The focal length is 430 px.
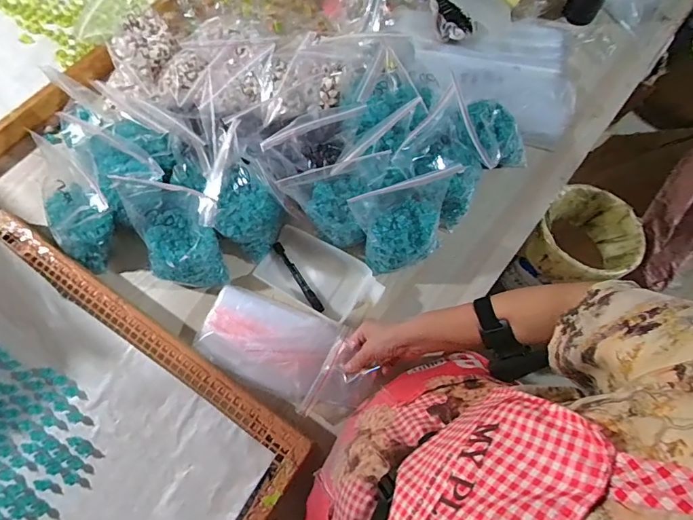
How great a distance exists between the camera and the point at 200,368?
600mm

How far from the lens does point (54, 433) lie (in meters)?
0.576

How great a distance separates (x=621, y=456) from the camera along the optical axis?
0.223m

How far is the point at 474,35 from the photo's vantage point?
0.766 meters

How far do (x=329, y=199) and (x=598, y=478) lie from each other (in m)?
0.489

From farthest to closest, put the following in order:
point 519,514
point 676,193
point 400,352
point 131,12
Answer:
point 676,193 → point 131,12 → point 400,352 → point 519,514

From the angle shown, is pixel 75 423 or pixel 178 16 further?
pixel 178 16

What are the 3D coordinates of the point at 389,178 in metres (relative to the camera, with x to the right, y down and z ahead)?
(0.066, -0.125, 0.653)

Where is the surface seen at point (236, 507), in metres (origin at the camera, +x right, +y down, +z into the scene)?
(-0.140, 0.314, 0.542)

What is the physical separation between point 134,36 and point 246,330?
21.66 inches

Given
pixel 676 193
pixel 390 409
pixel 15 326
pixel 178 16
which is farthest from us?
pixel 676 193

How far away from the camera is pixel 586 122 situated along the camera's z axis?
2.488ft

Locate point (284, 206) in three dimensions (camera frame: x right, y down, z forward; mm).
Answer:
(-98, -84, 669)

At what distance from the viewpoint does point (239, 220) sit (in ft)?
2.094

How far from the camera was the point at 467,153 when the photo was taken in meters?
0.654

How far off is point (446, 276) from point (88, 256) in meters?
0.565

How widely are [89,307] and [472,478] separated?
58.0 cm

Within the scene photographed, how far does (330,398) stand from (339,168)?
326 millimetres

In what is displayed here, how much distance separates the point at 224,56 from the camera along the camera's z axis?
2.309 ft

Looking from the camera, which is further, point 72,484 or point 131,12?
point 131,12

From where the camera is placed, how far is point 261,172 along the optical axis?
0.649 m

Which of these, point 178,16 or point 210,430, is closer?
point 210,430

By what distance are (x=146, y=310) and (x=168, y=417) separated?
17.5 centimetres
